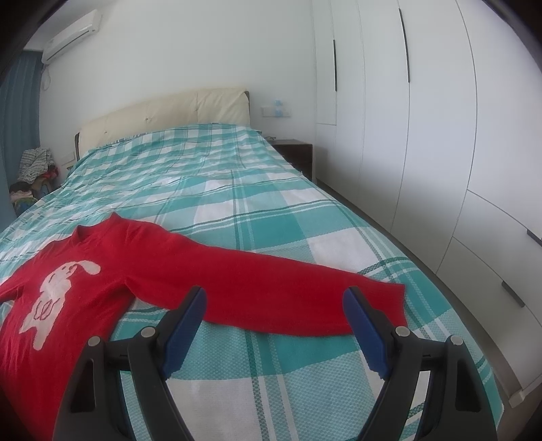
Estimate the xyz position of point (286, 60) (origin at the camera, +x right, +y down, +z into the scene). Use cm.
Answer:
(10.6, -154.4, 139.0)

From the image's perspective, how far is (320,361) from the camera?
152mm

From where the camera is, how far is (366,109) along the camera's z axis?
3.410ft

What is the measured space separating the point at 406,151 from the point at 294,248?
0.928 m

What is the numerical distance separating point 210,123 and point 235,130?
0.207 meters

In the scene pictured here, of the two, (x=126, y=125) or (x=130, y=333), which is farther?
(x=126, y=125)

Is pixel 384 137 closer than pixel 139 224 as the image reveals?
No

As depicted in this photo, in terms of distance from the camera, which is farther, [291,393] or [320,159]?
[320,159]

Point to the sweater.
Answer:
(67,291)

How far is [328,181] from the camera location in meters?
1.763

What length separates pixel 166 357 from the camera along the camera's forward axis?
6.0 centimetres

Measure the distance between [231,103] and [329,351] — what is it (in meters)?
1.682

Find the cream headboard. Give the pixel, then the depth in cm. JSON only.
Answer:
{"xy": [162, 114], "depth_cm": 125.5}

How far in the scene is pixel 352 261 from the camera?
0.809 feet

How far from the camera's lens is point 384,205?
107.5cm

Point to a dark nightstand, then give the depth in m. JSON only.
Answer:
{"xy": [294, 153], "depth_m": 1.489}

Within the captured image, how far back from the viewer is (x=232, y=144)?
1173 mm

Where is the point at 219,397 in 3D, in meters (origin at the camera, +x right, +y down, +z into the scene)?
(-0.045, 0.133, 0.126)

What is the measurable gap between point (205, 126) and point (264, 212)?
129.3 centimetres

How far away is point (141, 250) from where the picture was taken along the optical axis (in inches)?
11.13
